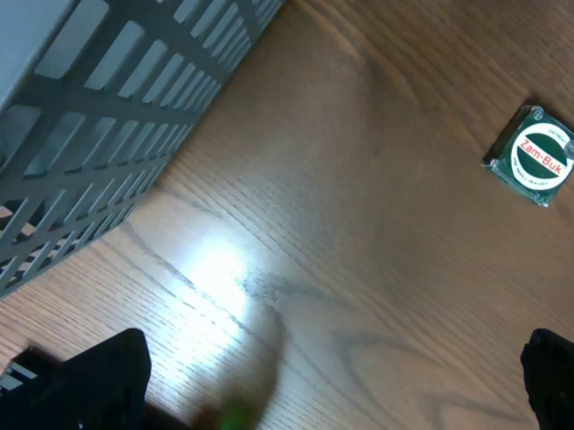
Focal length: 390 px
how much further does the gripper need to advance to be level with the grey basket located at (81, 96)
6.6 centimeters
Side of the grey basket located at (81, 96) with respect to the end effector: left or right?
Left
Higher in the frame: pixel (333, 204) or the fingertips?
Pixel (333, 204)
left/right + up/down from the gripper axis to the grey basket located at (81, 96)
8.5 centimeters to the left and 5.1 centimeters up
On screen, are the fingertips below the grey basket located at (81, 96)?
Yes
